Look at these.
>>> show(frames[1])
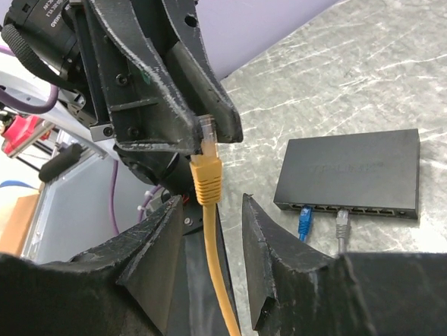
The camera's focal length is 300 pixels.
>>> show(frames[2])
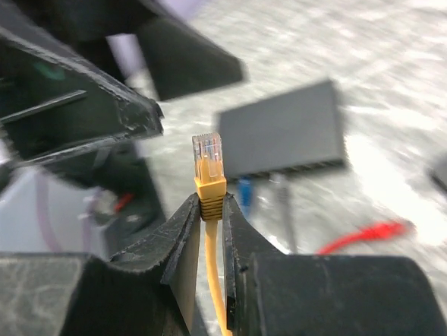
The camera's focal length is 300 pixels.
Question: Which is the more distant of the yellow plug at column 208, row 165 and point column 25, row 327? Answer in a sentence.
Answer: I'd go with the yellow plug at column 208, row 165.

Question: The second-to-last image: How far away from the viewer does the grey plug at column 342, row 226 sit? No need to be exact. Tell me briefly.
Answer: About 34cm from the camera.

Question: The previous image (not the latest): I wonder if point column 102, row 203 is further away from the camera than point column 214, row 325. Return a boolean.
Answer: True

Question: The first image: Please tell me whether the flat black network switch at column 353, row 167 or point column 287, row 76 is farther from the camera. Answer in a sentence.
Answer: It would be point column 287, row 76.

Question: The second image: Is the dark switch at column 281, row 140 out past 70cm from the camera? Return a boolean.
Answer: False

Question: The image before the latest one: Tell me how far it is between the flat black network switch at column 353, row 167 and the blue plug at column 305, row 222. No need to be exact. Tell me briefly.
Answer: Approximately 9cm.

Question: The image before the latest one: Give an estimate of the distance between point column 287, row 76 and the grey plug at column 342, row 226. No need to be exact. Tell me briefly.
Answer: About 31cm apart.

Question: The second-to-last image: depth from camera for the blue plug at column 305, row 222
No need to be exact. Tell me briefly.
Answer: Approximately 36cm.

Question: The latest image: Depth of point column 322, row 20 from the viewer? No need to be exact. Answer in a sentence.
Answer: It's about 40cm away.

